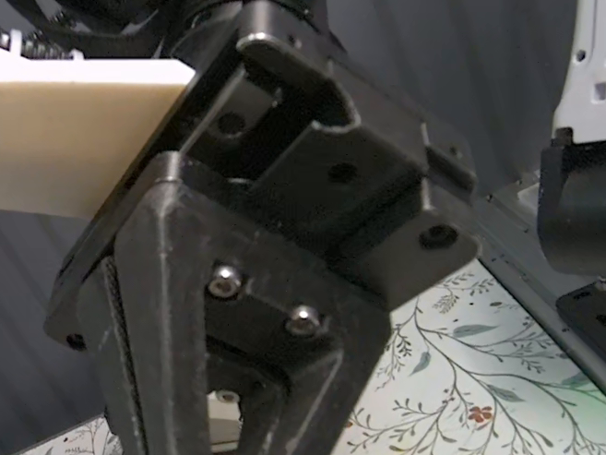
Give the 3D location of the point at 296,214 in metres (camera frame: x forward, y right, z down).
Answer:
(0.151, -0.003, -0.002)

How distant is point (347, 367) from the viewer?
5.79 inches

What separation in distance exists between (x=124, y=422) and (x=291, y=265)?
0.05 metres

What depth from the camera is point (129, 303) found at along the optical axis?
5.08 inches

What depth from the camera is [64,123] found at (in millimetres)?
134

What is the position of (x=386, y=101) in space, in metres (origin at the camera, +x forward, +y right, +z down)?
(0.147, 0.015, -0.024)

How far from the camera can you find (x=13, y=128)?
5.00 inches

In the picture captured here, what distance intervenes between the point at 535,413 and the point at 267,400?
346 millimetres

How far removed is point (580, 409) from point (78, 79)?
40.9 cm

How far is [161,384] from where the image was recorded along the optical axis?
4.63 inches

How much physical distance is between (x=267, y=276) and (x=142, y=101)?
1.85 inches

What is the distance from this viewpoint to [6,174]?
0.14m

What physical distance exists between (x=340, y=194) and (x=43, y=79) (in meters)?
0.07

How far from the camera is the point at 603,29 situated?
0.38 m

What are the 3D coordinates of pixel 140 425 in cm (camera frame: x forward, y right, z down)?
(12.1, -3.3, 3.8)

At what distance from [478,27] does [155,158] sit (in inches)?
23.45

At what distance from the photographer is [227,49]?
0.14 metres

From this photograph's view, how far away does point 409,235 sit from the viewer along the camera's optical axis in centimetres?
14.6
